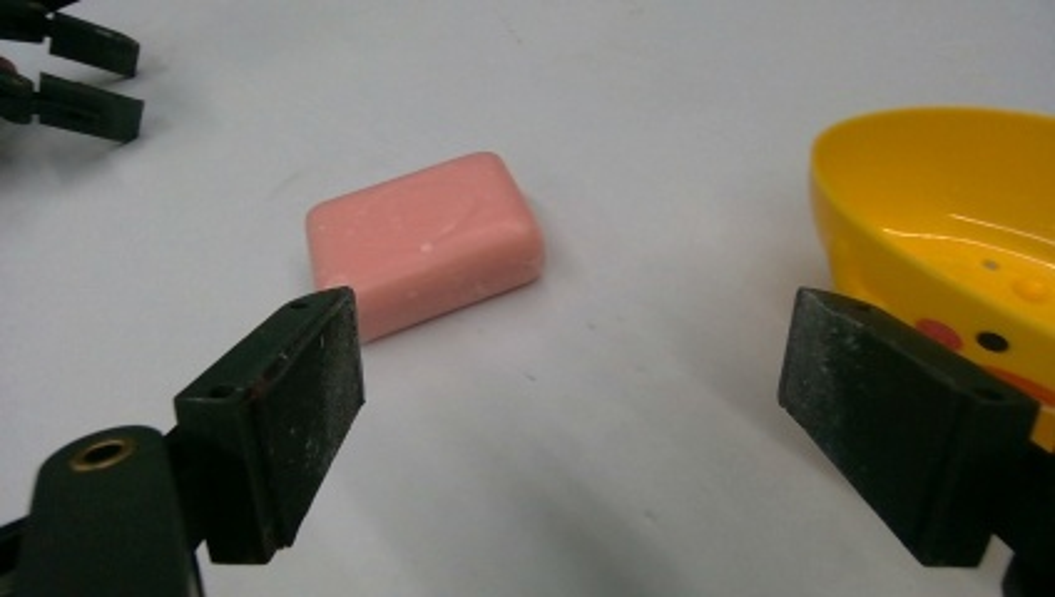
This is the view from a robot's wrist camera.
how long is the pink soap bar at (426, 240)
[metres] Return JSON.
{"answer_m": 0.073}

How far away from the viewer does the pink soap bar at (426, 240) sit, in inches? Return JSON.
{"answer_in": 7.0}

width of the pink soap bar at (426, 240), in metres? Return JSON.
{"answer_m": 0.051}

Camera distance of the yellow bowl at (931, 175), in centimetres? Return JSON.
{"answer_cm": 15.4}

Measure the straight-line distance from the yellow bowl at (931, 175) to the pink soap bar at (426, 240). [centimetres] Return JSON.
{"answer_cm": 15.2}

